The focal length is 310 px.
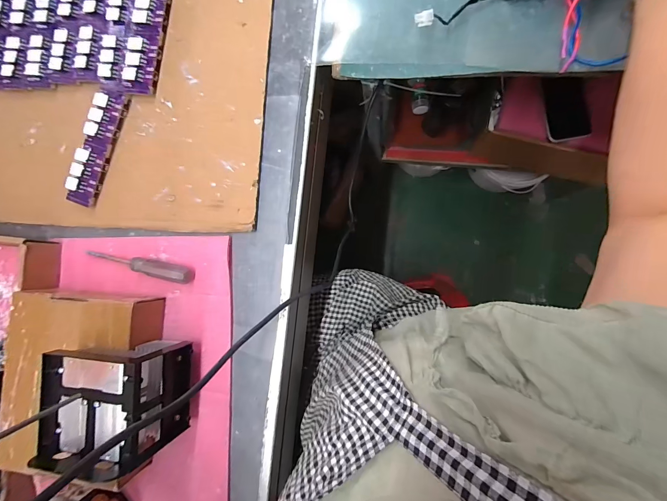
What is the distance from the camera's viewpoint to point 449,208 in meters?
1.12

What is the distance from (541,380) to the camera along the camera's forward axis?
166mm

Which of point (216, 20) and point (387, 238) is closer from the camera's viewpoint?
point (216, 20)

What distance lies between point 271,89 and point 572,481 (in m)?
0.44

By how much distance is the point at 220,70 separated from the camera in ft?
1.34

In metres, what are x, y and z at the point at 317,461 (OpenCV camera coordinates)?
(-0.014, 0.187, 0.275)

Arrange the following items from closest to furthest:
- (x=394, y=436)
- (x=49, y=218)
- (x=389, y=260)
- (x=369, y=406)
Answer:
(x=394, y=436) → (x=369, y=406) → (x=49, y=218) → (x=389, y=260)

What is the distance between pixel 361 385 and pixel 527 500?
142 mm

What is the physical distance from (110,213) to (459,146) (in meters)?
0.77

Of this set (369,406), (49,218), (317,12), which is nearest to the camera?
(369,406)

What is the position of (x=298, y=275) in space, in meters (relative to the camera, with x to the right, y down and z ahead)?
(-0.046, 0.032, 0.409)

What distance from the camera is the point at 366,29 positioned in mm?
385

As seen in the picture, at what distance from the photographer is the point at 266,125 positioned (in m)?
0.39

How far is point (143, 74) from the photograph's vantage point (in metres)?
0.41

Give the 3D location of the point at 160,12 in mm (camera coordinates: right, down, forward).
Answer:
(-231, -317, 416)

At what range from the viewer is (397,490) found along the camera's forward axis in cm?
20.0

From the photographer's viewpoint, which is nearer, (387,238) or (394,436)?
(394,436)

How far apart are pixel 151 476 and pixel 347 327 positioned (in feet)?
1.04

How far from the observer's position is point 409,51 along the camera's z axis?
37.4 cm

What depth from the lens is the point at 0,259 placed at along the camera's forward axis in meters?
0.45

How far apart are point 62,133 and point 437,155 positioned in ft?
2.52

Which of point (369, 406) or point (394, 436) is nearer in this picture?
point (394, 436)

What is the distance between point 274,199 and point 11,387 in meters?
0.38
